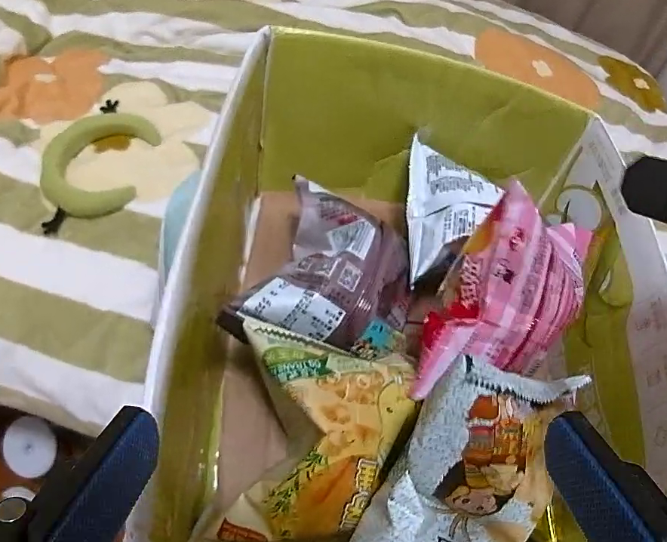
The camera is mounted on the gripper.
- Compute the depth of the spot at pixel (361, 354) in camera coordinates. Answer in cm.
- Close to 24.3 cm.
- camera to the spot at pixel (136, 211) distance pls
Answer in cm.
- That's 57.2 cm.
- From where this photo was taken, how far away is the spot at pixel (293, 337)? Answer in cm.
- The depth is 22.9 cm.
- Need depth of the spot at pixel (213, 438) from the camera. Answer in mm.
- Looks like 250 mm.
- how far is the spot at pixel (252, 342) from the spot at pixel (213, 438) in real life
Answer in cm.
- Roughly 7.2 cm.
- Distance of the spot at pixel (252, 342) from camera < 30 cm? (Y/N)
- Y
